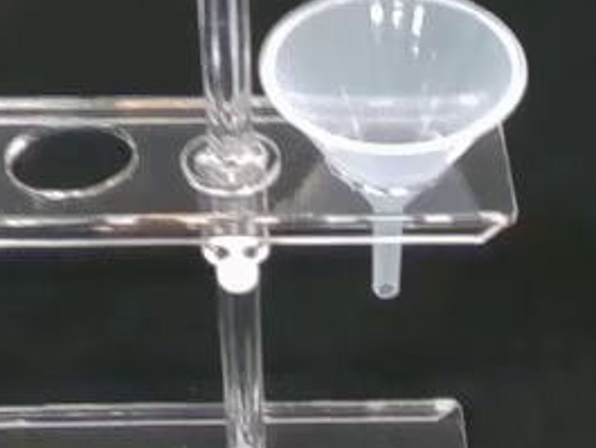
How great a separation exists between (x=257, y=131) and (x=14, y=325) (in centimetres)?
24.9

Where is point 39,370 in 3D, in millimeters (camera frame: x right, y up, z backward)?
(-125, -71, -669)

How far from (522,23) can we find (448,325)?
0.993 ft

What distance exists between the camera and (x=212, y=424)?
2.096ft

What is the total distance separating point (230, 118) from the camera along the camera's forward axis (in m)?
0.48

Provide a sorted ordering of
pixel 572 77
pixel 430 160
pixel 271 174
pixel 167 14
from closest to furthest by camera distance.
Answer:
1. pixel 430 160
2. pixel 271 174
3. pixel 572 77
4. pixel 167 14

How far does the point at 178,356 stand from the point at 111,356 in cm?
3.3

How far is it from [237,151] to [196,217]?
3.1 cm

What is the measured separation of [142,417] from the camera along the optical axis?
643 mm

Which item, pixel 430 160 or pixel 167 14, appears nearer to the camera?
pixel 430 160

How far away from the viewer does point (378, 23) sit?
1.612 ft

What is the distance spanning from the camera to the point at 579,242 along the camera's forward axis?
29.24 inches

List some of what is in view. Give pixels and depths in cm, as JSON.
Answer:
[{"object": "funnel", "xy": [392, 86], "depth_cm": 49.6}]

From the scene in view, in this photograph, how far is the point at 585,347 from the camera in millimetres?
678

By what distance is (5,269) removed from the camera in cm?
72.6

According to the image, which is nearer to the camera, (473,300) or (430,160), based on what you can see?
(430,160)

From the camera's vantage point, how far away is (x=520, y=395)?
65.4 centimetres

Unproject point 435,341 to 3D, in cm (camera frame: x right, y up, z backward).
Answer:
(6.9, -5.9, -68.3)
